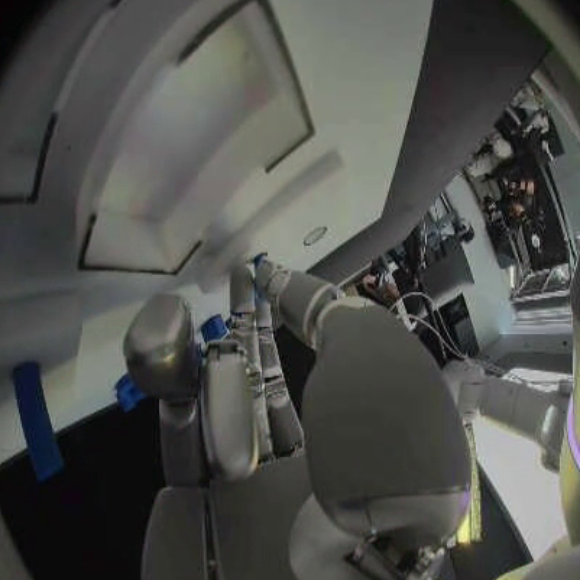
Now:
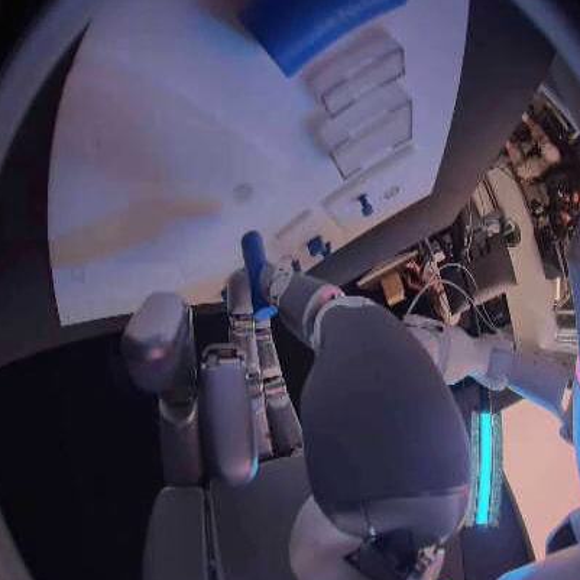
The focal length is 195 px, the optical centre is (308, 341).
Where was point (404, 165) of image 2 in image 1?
[329, 192]
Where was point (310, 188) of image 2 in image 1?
[149, 286]
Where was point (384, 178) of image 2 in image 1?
[293, 221]
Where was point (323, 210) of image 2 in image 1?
[200, 294]
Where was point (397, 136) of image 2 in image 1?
[268, 139]
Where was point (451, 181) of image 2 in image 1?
[408, 198]
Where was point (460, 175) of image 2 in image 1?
[420, 189]
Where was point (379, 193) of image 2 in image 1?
[294, 241]
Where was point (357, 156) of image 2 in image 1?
[177, 227]
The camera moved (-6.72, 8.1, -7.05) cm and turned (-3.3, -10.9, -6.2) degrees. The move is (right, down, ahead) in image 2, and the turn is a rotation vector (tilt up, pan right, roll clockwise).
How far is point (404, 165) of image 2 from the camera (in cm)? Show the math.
In image 1: (329, 192)
Lens distortion: too large to triangulate
Depth by eye ≈ 17.4 cm
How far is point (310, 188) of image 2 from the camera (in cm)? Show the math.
In image 1: (149, 286)
Lens distortion: too large to triangulate
Depth by eye ≈ 16.7 cm
